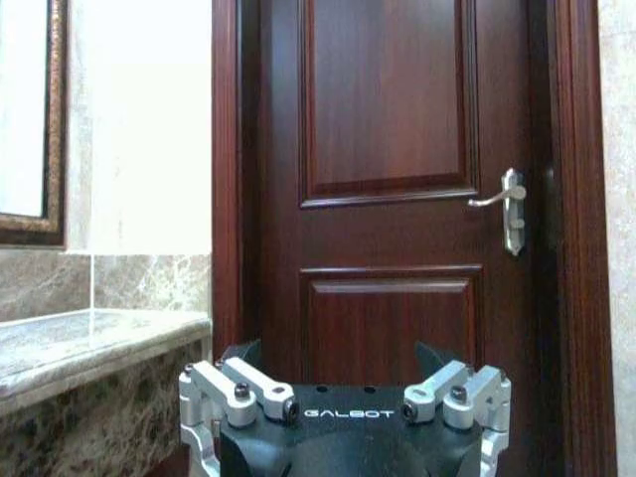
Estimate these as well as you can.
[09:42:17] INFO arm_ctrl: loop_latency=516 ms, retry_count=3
**Depth to the door seen at (x=338, y=355), please. Measure in metres.**
0.810 m

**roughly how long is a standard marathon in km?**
A standard marathon is about 42.2 km long.

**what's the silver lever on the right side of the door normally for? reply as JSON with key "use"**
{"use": "opening and closing the door"}

**Which of these two is further from the camera: the surface at (x=32, y=104), the surface at (x=147, y=401)?**
the surface at (x=32, y=104)

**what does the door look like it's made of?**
It looks like dark reddish-brown wood.

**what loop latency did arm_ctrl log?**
516 ms

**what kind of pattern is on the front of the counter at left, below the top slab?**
mottled, stone-like veining

